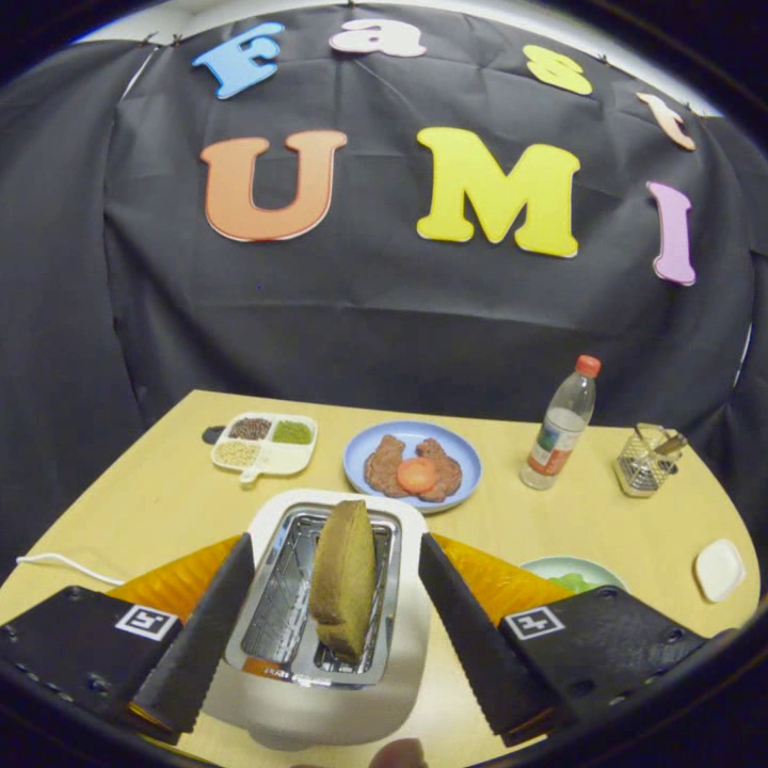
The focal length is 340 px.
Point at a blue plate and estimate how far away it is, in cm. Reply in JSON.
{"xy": [411, 430], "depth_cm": 58.3}
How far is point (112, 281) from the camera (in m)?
0.65
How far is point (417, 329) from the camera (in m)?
0.71
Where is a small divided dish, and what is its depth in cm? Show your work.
Location: (259, 449)
Opposite edges: (212, 448), (313, 448)
Size in pixels = 313 − 212 = 101 px
True size ≈ 16.6 cm
Depth = focal length × true size / size in pixels = 340 × 16.6 / 101 = 55.9 cm
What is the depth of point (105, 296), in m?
0.64
